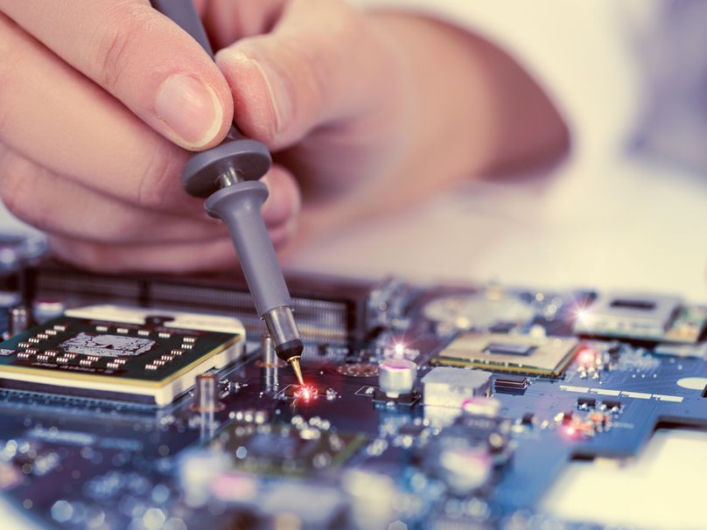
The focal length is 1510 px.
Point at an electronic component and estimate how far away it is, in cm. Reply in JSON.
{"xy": [287, 448], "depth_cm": 22.8}
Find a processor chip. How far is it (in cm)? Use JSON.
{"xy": [509, 353], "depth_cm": 27.8}
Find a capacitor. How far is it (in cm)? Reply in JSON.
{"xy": [465, 469], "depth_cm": 22.3}
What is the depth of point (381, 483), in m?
0.22
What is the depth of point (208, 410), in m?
0.25
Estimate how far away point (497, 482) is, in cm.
22.3
